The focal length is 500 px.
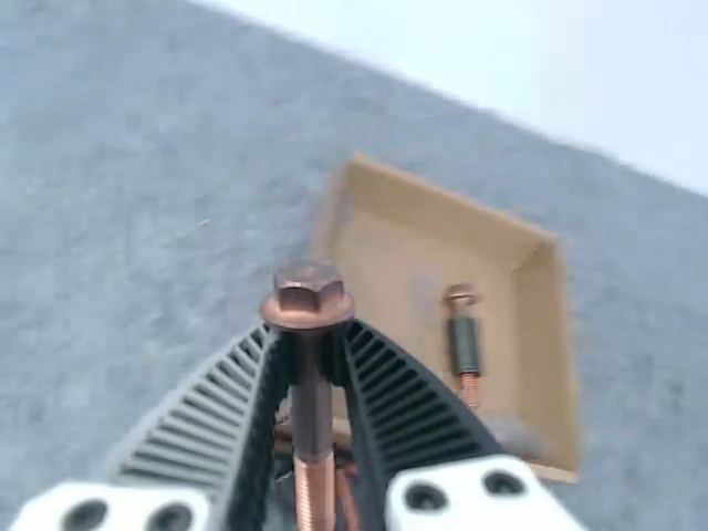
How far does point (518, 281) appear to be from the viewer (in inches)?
14.12

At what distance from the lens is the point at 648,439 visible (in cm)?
36.3

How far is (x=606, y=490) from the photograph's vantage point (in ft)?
1.09

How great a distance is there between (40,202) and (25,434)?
0.12 meters

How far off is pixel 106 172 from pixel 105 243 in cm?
4.7

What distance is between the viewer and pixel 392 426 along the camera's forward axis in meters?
0.09

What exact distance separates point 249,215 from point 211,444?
23.3cm

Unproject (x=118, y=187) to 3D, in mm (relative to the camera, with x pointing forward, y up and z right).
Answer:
(279, 46, -130)

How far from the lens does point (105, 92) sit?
0.31 metres

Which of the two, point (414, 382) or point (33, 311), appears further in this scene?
point (33, 311)

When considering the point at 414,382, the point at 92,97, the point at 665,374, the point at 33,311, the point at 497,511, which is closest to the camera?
the point at 497,511

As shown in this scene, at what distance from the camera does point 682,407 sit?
0.39 meters

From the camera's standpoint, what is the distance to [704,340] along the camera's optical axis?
424 mm

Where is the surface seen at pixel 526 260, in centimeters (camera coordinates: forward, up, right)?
(35.9, 0.7, 12.4)

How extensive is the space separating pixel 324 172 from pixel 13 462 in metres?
0.23

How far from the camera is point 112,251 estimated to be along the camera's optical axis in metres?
0.26

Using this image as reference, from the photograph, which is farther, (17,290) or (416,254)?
(416,254)
